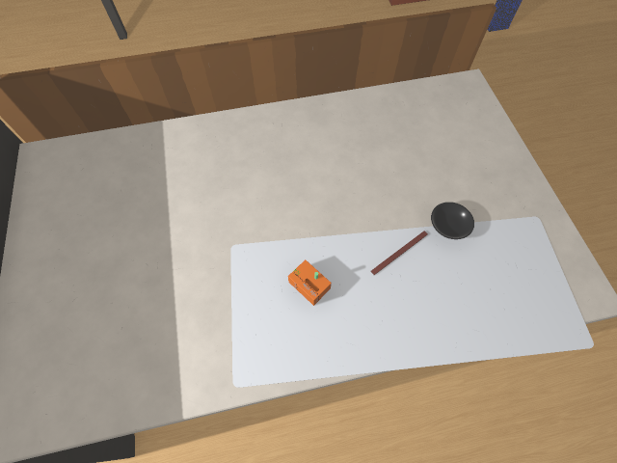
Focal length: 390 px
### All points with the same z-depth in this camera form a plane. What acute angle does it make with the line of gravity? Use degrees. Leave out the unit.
63

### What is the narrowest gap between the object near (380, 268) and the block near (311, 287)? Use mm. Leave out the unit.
87

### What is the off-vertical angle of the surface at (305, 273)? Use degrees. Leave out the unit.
89

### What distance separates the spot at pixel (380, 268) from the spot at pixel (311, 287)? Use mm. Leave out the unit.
144

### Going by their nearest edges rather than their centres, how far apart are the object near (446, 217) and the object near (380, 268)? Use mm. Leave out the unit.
18

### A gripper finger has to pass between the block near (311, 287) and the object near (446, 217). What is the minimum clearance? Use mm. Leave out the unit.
243

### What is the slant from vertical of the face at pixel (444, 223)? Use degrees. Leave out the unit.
90

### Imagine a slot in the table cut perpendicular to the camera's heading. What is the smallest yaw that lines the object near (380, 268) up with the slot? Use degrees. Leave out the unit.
37

